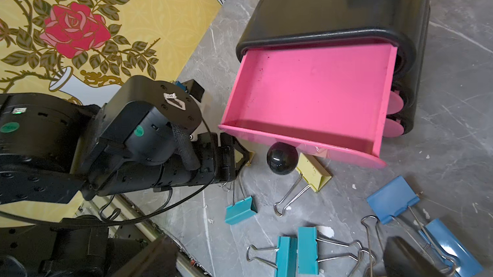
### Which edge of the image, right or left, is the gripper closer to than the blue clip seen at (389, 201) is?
left

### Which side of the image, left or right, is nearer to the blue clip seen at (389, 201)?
right

